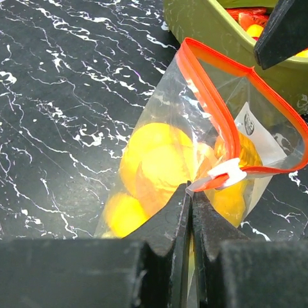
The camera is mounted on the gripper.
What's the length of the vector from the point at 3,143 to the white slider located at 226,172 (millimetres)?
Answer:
Straight line: 398 millimetres.
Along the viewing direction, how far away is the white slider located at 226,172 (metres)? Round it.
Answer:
It's about 0.12 metres away.
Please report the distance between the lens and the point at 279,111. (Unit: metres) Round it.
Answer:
I'd estimate 0.18 metres.
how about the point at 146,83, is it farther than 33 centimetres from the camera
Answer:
yes
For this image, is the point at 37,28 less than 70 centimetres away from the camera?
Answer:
yes
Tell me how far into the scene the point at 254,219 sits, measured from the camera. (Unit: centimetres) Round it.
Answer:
The point at 254,219 sits about 36 centimetres away.
